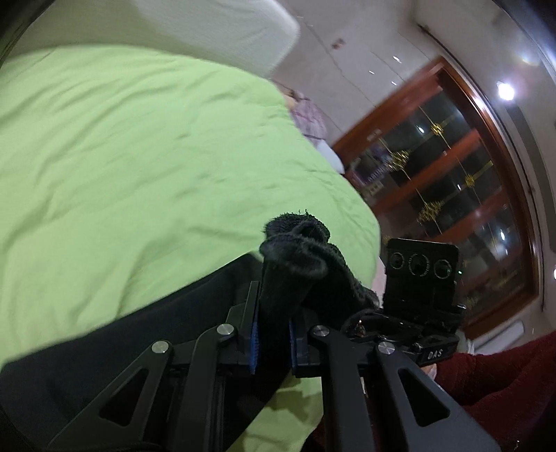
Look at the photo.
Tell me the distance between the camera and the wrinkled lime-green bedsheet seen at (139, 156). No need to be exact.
0.22 metres.

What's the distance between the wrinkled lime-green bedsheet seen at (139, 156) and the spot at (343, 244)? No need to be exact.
0.40 metres.

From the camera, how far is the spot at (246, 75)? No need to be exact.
0.56 metres.

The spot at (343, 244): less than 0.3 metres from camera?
No.

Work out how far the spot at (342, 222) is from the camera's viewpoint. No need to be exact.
0.48 metres.

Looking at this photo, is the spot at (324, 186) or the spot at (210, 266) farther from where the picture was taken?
The spot at (324, 186).

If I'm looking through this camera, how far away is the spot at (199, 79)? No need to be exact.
0.39 metres.

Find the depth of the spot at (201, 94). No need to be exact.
0.37 metres.

